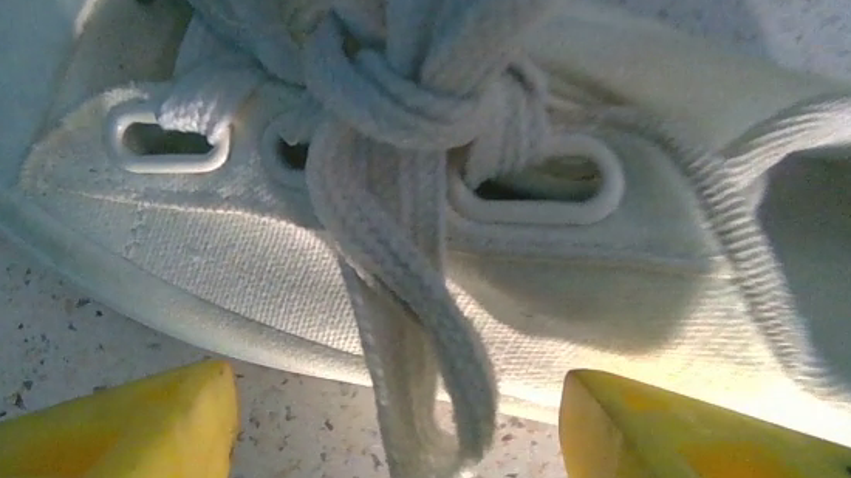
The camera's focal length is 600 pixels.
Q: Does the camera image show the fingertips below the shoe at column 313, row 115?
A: yes
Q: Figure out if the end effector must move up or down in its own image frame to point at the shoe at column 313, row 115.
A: up
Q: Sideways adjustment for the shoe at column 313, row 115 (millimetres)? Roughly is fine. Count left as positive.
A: 13
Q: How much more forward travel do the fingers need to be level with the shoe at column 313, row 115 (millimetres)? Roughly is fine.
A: 19
